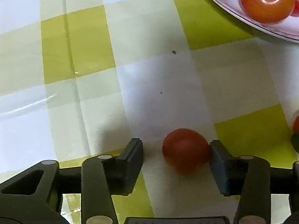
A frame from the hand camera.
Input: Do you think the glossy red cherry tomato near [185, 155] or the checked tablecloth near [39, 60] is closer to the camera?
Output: Going with the glossy red cherry tomato.
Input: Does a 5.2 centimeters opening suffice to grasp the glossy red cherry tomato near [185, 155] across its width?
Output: yes
